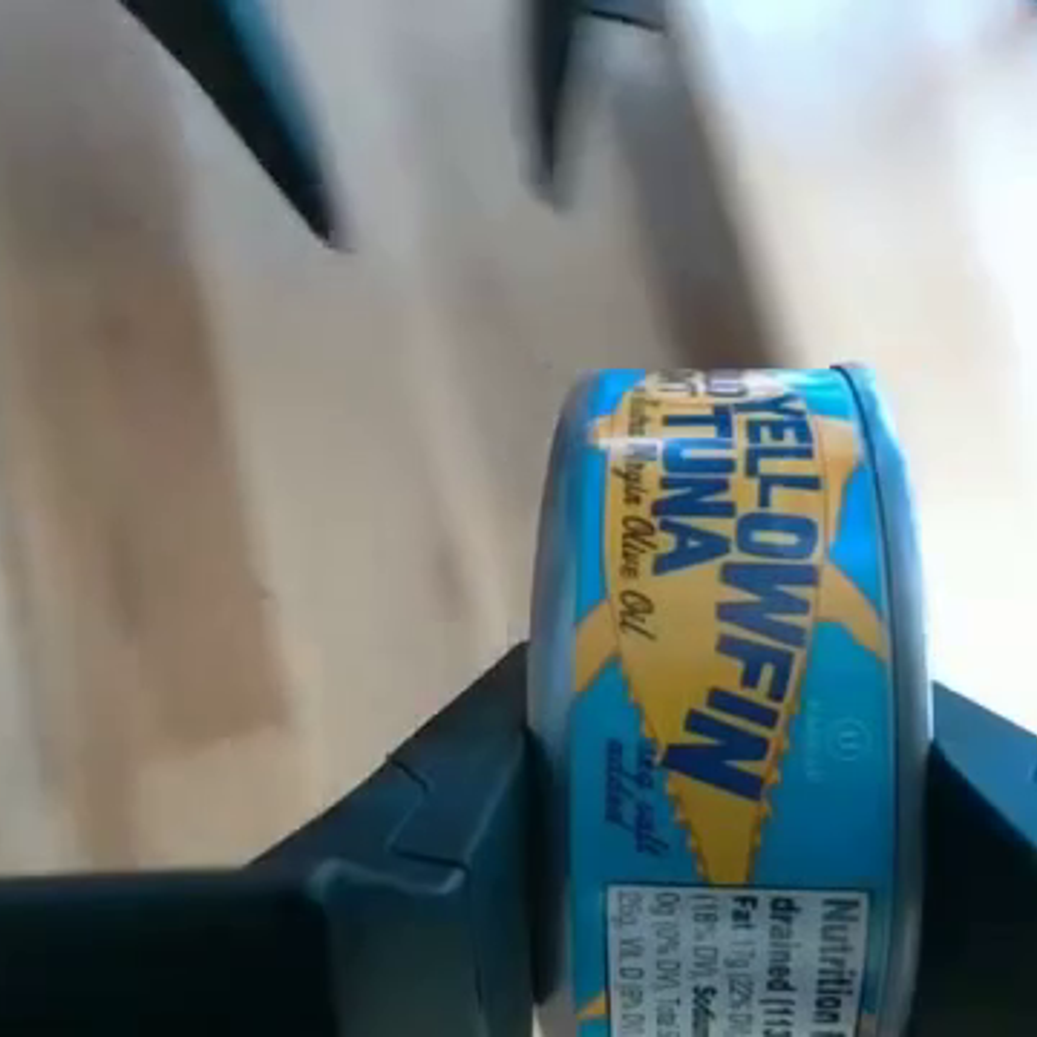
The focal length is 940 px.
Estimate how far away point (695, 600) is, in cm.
7.6
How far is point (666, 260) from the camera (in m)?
0.277
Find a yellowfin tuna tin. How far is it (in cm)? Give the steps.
Location: (735, 678)
Endpoints: (528, 701), (926, 701)
Span in the image = 926 - 528 = 398 px
Actual span ≈ 3.2 cm
Depth = focal length * actual span / span in the image = 940 * 3.2 / 398 = 7.6 cm
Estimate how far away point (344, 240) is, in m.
0.220
